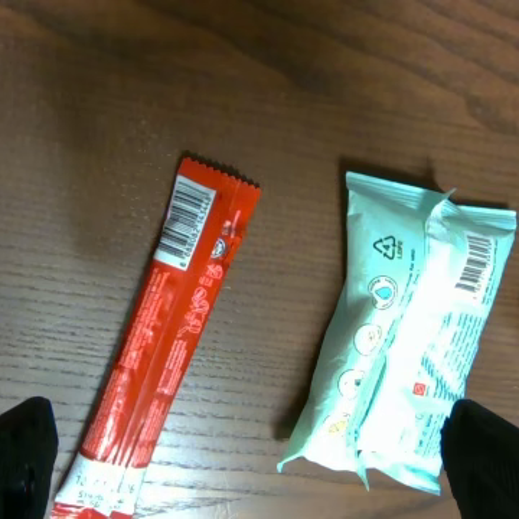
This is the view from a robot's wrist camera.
Q: What is the up/down distance the TCP must travel in the tool frame to align with the red stick pack at (215,196)?
A: Up by 0.6 inches
Q: which way to nudge the arm for the red stick pack at (215,196), left or right
A: Left
Q: left or right for the pale green pack at (430,245)
A: Right
Q: How far ahead of the fingertips, in the direction they point, is the red stick pack at (215,196)?
A: 4.0 inches
